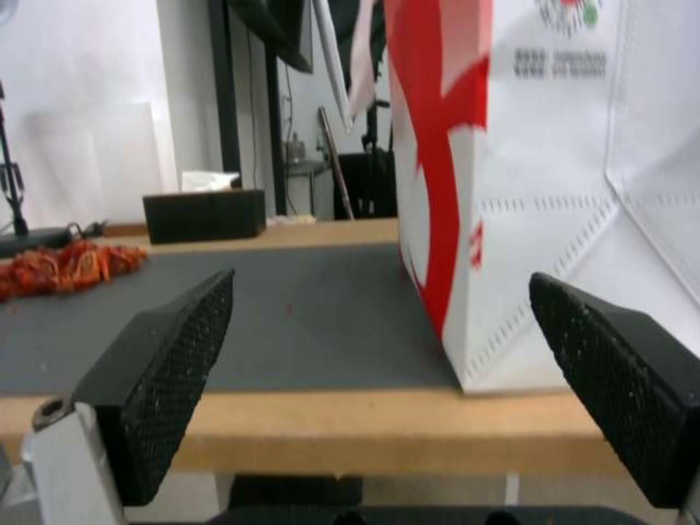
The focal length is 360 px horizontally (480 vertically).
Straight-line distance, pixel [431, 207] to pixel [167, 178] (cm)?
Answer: roughly 78.6 cm
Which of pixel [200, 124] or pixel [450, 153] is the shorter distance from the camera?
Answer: Pixel [450, 153] is closer to the camera.
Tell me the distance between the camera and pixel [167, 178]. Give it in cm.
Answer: Estimated at 85.5 cm.
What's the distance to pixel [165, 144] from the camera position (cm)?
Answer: The camera is 84.7 cm from pixel [165, 144].
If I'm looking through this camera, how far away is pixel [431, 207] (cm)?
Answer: It's about 27.1 cm away.
